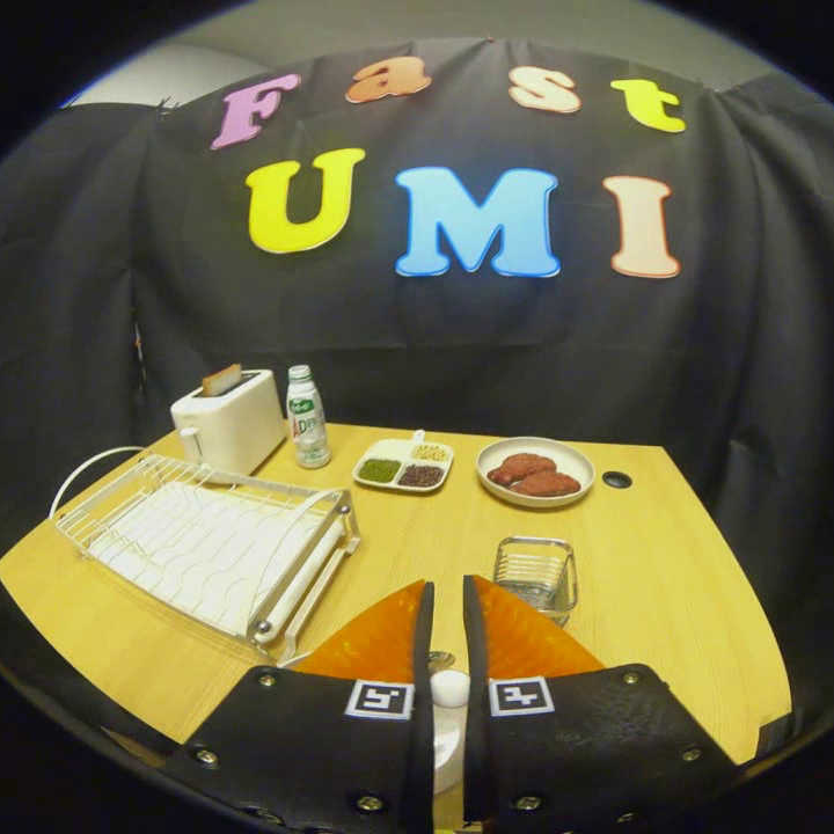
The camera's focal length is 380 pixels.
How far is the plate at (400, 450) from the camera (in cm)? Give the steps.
Real size ≈ 16.7 cm
Opposite edges: (364, 453), (451, 467)
Size in the image = √((451 − 364)² + (467 − 453)²) = 88 px
Distance = focal length × real size ÷ size in the image = 380 × 16.7 ÷ 88 = 72.1 cm
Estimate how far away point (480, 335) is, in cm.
81.2
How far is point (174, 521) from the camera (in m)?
0.465
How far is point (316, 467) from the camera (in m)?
0.667
